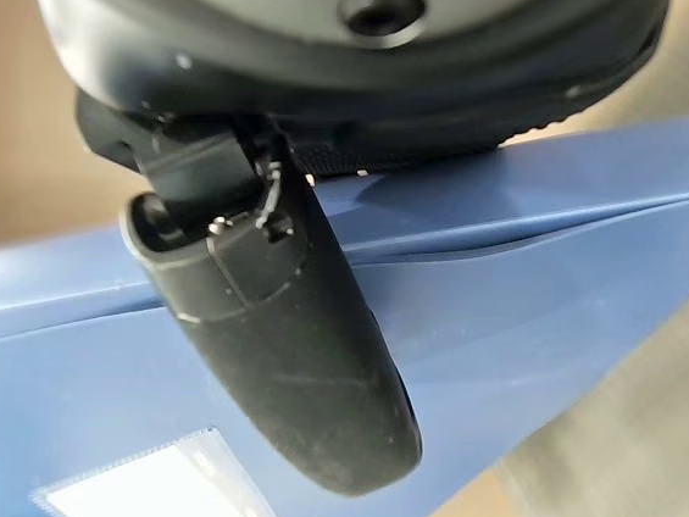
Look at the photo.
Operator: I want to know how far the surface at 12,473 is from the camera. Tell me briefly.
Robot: Roughly 3.9in.
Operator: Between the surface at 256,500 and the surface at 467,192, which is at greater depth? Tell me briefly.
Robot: The surface at 256,500 is the farther one.
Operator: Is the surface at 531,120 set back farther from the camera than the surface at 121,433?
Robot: nope
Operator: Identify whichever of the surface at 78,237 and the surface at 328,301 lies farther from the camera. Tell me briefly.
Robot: That's the surface at 78,237.
